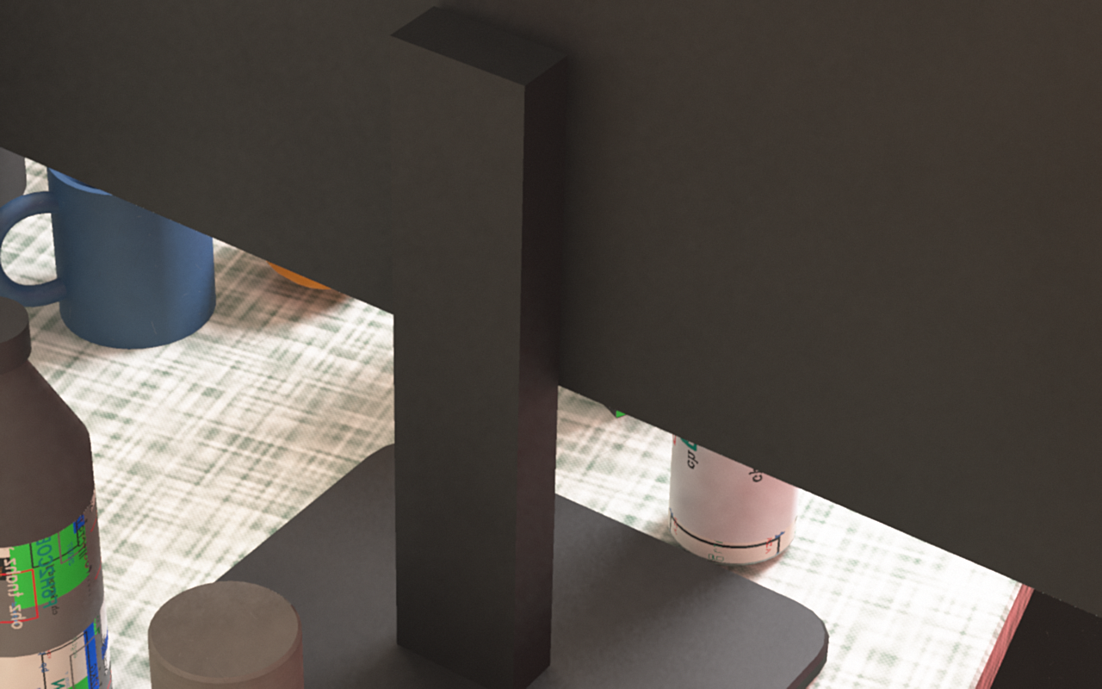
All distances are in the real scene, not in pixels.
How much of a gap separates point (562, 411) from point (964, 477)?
342mm

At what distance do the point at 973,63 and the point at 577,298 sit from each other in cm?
20.0

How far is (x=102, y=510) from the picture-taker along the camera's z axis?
4.010ft

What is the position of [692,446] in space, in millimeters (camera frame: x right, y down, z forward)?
(56, 40, 1172)

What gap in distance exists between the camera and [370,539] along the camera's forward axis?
1195 millimetres

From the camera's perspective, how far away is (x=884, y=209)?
934 millimetres

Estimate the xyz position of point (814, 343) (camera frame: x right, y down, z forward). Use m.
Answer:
(0.087, 0.000, 0.979)

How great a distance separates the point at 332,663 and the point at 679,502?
0.524 feet

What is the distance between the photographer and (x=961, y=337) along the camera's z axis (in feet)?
3.086

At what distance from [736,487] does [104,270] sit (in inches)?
12.07

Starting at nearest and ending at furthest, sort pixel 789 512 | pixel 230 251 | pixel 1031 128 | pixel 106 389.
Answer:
pixel 1031 128 < pixel 789 512 < pixel 106 389 < pixel 230 251

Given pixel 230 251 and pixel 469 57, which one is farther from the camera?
pixel 230 251

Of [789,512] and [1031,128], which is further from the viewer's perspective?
[789,512]

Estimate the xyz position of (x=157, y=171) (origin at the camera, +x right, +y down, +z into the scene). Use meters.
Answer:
(-0.151, -0.066, 1.133)

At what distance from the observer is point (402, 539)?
3.644 feet

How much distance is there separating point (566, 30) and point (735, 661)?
287 mm

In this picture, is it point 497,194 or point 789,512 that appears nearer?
point 497,194

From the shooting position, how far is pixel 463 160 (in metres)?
0.994

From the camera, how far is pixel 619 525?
3.955 ft

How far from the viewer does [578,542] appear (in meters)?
1.196

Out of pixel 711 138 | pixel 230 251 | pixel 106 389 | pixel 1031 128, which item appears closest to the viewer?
pixel 1031 128

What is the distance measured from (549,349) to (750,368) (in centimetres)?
8.0

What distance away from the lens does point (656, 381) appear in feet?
3.379
